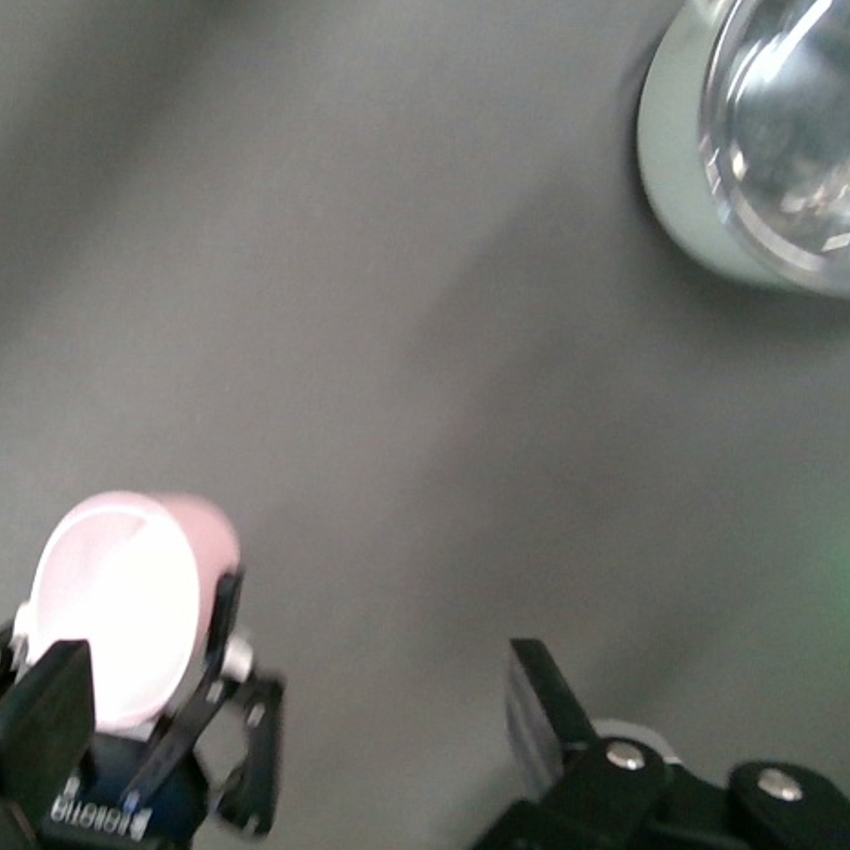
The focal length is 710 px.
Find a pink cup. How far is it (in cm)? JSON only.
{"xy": [131, 566], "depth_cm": 30.9}
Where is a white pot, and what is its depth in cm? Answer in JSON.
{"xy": [741, 199], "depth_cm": 43.4}
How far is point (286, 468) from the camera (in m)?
0.644
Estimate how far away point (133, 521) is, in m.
0.306
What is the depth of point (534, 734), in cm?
12.6
